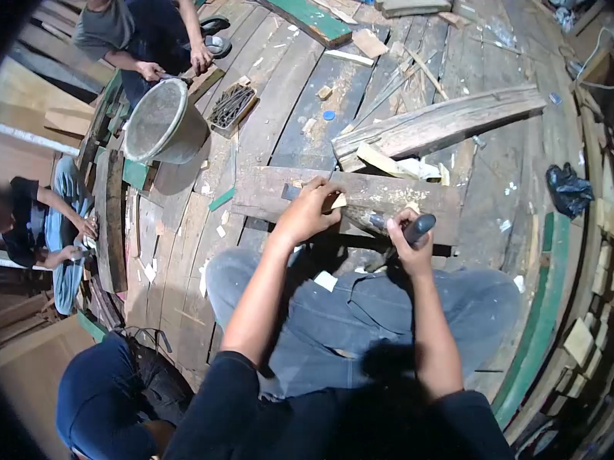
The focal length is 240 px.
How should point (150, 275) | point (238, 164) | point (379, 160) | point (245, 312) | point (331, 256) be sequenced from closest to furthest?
point (245, 312) < point (379, 160) < point (331, 256) < point (238, 164) < point (150, 275)

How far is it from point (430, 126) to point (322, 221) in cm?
43.5

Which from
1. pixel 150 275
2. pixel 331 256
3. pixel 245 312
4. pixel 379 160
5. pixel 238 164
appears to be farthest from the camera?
pixel 150 275

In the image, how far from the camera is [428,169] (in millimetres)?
570

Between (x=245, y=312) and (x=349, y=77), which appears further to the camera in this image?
(x=349, y=77)

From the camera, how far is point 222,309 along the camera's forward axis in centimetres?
40.3

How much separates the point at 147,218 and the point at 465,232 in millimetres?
1115

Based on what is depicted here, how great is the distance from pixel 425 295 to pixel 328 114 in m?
0.568

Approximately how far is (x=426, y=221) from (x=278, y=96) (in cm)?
65.2

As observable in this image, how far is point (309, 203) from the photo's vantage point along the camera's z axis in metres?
0.376

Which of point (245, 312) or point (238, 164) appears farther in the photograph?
point (238, 164)

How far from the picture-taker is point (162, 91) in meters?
0.597

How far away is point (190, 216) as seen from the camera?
28.63 inches

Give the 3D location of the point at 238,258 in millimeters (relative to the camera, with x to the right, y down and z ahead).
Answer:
(-127, 53, 420)

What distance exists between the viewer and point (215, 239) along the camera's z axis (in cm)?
70.0

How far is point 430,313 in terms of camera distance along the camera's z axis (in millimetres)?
332

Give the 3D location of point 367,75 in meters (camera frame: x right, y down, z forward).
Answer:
(0.192, -0.509, 0.630)

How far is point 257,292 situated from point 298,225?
4.84 inches

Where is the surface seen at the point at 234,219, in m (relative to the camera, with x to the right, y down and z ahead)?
(-0.217, -0.032, 0.686)

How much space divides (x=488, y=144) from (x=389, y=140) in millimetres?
347

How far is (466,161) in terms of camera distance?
1.831ft

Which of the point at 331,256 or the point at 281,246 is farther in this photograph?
the point at 331,256

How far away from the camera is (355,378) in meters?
0.378
